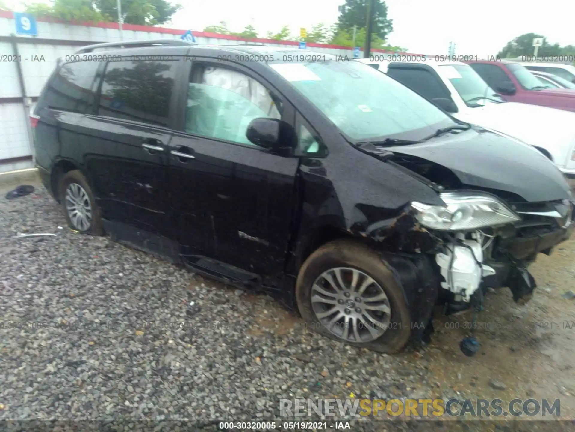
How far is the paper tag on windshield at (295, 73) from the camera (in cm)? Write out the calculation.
Edges: (269, 64), (321, 79)
True size ≈ 39.1 cm
Size in pixels = √((321 − 269)² + (79 − 64)²) = 54 px
Focal length ≈ 450 px
Distance = focal length × true size / size in pixels = 450 × 39.1 / 54 = 325.8 cm
